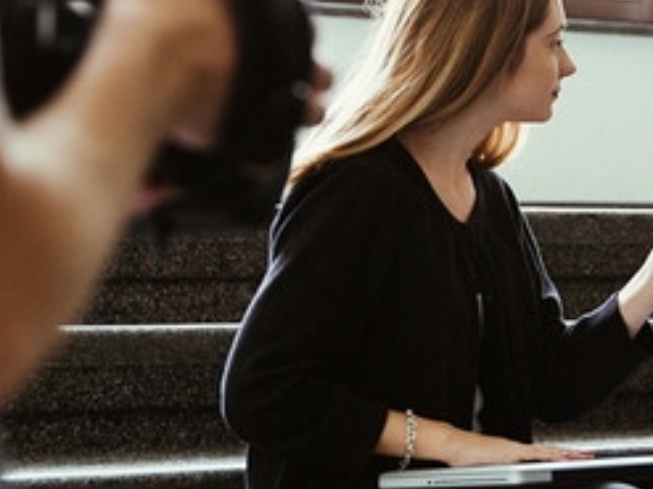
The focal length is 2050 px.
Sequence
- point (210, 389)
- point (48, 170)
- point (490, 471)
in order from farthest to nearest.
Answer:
1. point (210, 389)
2. point (490, 471)
3. point (48, 170)

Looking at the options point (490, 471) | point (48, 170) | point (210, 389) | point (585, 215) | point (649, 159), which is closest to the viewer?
point (48, 170)

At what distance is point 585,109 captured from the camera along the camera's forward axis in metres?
5.50

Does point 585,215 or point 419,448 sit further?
point 585,215

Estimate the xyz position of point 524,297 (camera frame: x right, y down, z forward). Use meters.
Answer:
(0.26, 0.07, 2.70)

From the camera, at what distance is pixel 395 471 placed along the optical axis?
2427mm

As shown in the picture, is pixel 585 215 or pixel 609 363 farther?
pixel 585 215

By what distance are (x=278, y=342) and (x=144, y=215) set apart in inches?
70.8

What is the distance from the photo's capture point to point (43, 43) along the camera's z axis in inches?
23.9

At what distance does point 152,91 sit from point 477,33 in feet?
6.67

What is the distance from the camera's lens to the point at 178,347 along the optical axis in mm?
2963

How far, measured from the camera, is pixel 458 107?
259cm

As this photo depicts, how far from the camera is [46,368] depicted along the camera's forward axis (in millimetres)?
2915

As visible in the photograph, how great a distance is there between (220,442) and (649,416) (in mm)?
758

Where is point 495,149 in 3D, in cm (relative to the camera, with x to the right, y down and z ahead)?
(23, -13, 275)

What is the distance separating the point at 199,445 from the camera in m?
2.97

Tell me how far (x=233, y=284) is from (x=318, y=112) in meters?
2.62

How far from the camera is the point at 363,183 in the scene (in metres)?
2.51

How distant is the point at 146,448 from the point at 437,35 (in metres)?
0.78

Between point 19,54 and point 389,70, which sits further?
point 389,70

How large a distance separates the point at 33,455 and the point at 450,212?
703 millimetres

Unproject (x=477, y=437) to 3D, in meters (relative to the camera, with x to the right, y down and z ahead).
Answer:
(0.18, 0.23, 2.45)

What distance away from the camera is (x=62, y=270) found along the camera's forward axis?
545mm
